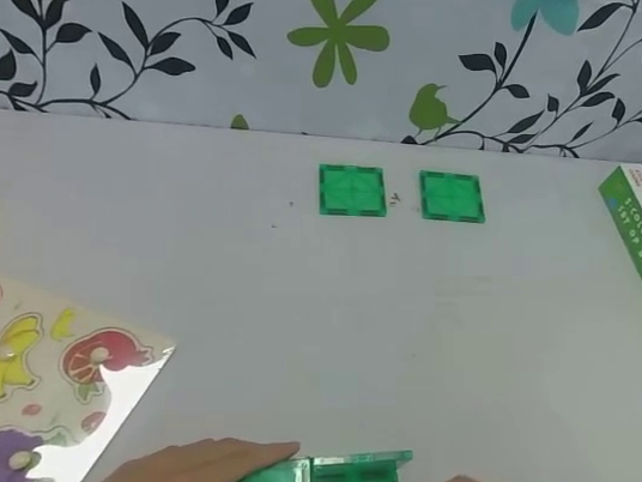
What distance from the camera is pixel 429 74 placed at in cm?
62.1

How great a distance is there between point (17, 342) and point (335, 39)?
414mm

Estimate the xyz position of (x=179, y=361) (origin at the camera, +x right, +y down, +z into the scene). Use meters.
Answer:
(-0.121, 0.115, 0.537)

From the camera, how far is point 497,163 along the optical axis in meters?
0.716

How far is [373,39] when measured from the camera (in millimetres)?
578

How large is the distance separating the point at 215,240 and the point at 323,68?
23.0cm

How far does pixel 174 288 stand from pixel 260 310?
0.083 m

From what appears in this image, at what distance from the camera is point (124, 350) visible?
0.534 metres

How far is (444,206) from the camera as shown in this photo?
26.08 inches

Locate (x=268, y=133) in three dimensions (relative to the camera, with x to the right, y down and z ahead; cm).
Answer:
(-6.1, -14.4, 70.0)

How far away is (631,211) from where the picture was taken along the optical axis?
0.647m

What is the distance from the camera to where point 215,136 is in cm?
69.5

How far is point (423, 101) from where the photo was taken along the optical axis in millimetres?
657

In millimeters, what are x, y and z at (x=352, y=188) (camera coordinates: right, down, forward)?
(37, -67, 654)

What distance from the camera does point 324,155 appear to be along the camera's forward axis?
0.690 metres
